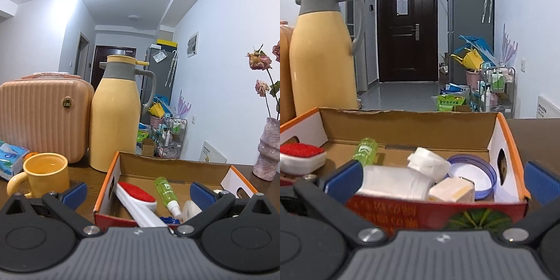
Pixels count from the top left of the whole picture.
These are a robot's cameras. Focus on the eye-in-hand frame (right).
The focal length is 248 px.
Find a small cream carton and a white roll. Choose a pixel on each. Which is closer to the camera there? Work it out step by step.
Small cream carton: pixel (451, 192), depth ≈ 23.0 cm
White roll: pixel (428, 160), depth ≈ 25.7 cm
Compare the depths: 23.0 < 25.7
Closer to the camera: small cream carton
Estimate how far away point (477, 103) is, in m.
2.33
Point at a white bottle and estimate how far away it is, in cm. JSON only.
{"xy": [394, 182], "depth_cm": 24.4}
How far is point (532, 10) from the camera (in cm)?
149.9
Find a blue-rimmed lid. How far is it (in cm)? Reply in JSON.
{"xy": [476, 172], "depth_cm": 31.6}
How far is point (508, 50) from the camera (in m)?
2.16
